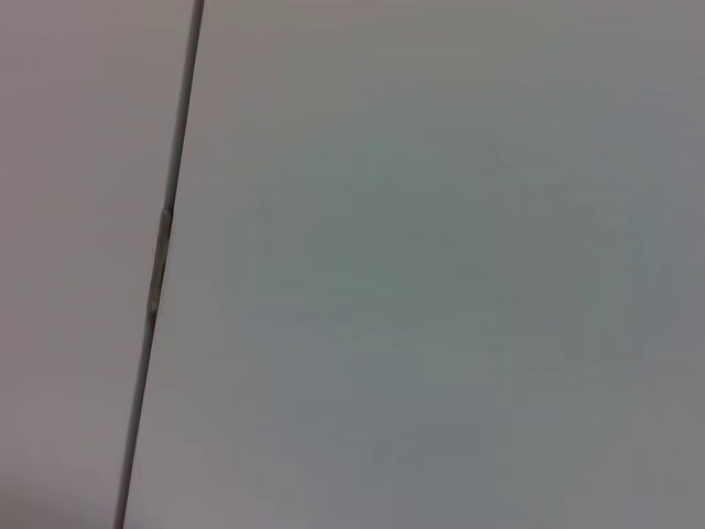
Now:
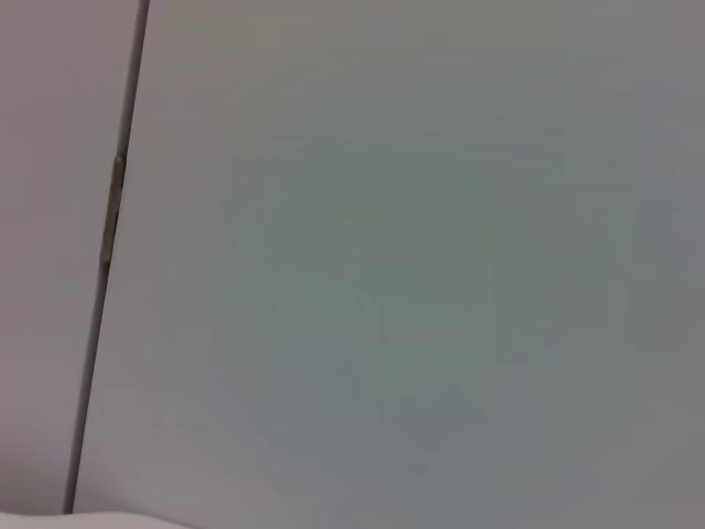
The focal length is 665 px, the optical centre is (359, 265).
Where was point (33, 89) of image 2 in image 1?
[82, 146]
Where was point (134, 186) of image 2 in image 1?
[181, 238]
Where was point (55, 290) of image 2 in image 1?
[103, 340]
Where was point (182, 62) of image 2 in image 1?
[228, 117]
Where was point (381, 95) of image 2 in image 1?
[424, 146]
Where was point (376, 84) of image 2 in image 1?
[419, 135]
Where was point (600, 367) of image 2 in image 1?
[651, 413]
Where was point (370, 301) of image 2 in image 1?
[415, 348]
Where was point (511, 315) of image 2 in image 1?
[559, 362]
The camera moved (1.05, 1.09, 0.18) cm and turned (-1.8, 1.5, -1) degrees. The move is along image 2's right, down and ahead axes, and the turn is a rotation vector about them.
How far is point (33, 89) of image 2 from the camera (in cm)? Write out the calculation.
Match in image 1: (82, 146)
Lens distortion: small
With the camera's turn undone = (82, 146) rotated by (1.8, -1.5, 1) degrees = (62, 118)
Disparity in x = 62 - 33 = 29 px
Pixels from centre = 62 - 359 = -297 px
Depth = (focal length * move right - pixels from centre * move ahead) / disparity = (665 * 1.05 - (-297) * 0.18) / 29 = (698.25 - (-53.46)) / 29 = 751.71 / 29 = 25.9 cm
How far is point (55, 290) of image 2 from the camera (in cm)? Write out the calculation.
Match in image 1: (103, 340)
Lens distortion: small
With the camera's turn undone = (103, 340) rotated by (1.8, -1.5, 1) degrees = (82, 315)
Disparity in x = 82 - 55 = 27 px
Pixels from centre = 82 - 359 = -277 px
Depth = (focal length * move right - pixels from centre * move ahead) / disparity = (665 * 1.05 - (-277) * 0.18) / 27 = (698.25 - (-49.86)) / 27 = 748.11 / 27 = 27.7 cm
